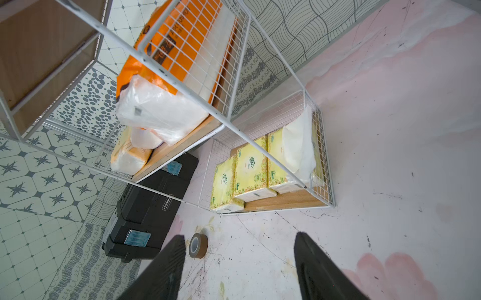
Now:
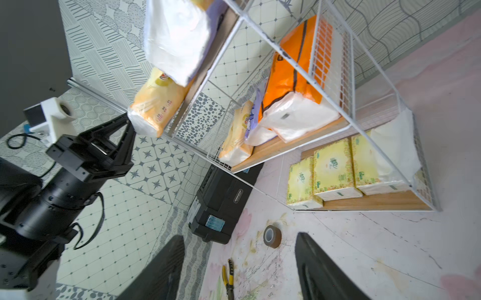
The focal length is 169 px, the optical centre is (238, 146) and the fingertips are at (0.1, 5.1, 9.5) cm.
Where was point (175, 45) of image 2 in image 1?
out of view
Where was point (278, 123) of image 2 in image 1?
[140, 121]
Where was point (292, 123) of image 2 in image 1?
[158, 122]
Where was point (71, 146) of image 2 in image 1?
out of view
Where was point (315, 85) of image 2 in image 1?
[153, 67]
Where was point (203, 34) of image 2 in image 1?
out of view
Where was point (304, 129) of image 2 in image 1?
[181, 129]
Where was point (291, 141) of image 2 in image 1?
[174, 144]
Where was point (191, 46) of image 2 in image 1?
out of view
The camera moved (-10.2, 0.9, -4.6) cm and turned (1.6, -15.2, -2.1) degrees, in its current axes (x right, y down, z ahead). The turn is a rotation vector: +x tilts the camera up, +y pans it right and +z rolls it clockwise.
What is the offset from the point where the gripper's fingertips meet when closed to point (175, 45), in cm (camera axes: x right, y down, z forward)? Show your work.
Match in image 1: out of view, so can't triangulate
Depth by eye ≈ 15.9 cm
Right of the camera ≈ -5.9 cm
Down from the camera ≈ -8.9 cm
Offset = (right, down, depth) − fingertips = (-5.9, -8.9, 15.9) − (0.1, 5.1, 9.5) = (-6.0, -14.0, 6.4) cm
If I closed now, would that point be between the fingertips? no
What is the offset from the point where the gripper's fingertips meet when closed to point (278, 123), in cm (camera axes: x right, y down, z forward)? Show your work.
Match in image 1: (140, 121)
Lens distortion: small
With the camera's turn undone = (140, 121) rotated by (-1.6, 15.2, 2.1) degrees = (194, 126)
Disparity in x = 194 − 278 = -84 px
Pixels from centre = 194 − 238 = -44 px
Depth = (focal length × move right − pixels from centre × move ahead) / disparity = (169 × (-10.2) − (-44) × (-4.6)) / (-84) = (-1723.8 − 202.4) / (-84) = -1926.2 / (-84) = 22.9 cm
Right of the camera ≈ 5.5 cm
Down from the camera ≈ -2.9 cm
Offset = (right, down, depth) − fingertips = (5.5, -2.9, 22.9) − (0.1, 5.1, 9.5) = (5.4, -8.0, 13.4) cm
If I closed now, would that point be between the fingertips? no
